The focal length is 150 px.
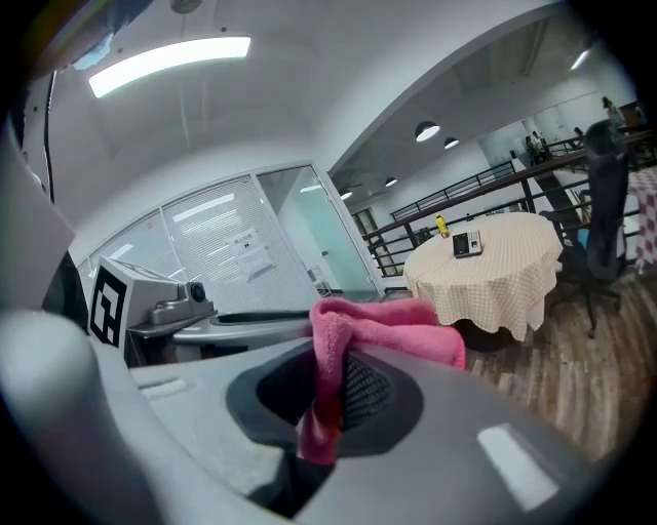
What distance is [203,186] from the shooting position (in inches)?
55.40

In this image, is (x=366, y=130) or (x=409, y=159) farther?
(x=409, y=159)

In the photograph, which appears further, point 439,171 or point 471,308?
point 439,171

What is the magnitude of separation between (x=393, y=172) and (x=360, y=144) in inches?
217.25

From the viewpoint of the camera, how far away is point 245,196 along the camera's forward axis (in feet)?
5.526

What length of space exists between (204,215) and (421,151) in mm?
7517

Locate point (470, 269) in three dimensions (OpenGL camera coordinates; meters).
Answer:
(0.698, -0.037, -0.614)

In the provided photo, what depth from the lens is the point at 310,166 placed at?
7.470ft

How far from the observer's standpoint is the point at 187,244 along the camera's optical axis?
4.244 feet

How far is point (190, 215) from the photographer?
1332mm

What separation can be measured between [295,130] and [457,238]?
9.454ft

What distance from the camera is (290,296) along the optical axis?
5.856ft

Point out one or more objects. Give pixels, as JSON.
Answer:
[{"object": "pink cloth", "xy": [334, 359]}]

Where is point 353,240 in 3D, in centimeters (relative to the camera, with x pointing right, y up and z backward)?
(37.6, 33.7, -241.5)

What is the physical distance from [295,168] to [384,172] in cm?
546.9

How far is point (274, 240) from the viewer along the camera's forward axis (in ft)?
5.896

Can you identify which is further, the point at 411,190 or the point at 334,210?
the point at 411,190

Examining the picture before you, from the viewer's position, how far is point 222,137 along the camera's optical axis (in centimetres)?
158.7
